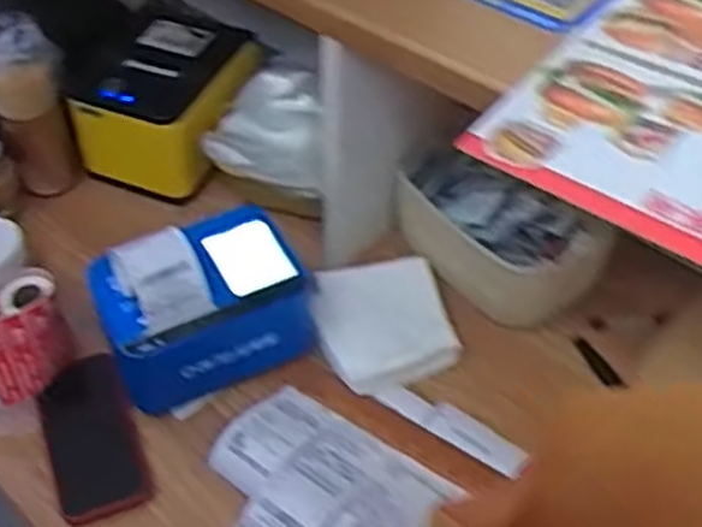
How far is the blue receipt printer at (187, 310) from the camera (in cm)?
87.8
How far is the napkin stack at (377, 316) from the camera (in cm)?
88.6
